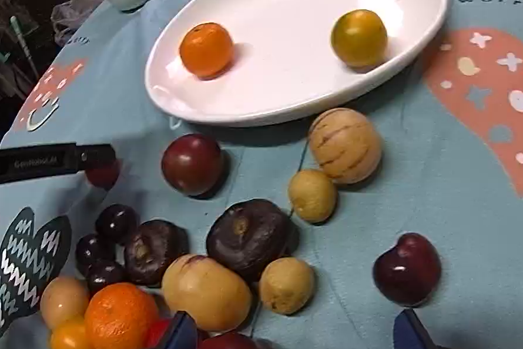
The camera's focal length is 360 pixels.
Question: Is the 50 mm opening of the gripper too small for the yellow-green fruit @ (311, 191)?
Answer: No.

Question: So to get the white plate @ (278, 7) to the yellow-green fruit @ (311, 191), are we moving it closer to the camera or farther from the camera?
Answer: closer

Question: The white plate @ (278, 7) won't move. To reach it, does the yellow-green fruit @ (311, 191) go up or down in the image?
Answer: up

